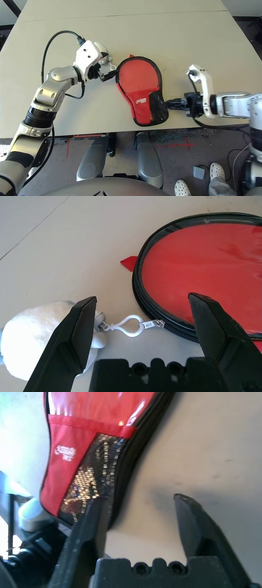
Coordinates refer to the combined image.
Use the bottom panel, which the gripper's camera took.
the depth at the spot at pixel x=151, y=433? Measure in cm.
15.2
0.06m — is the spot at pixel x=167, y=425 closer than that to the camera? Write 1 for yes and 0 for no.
0
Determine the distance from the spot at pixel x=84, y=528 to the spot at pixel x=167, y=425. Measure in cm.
11.8
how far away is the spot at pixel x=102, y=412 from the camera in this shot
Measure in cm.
16.3
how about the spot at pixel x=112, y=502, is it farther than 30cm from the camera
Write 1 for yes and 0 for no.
0
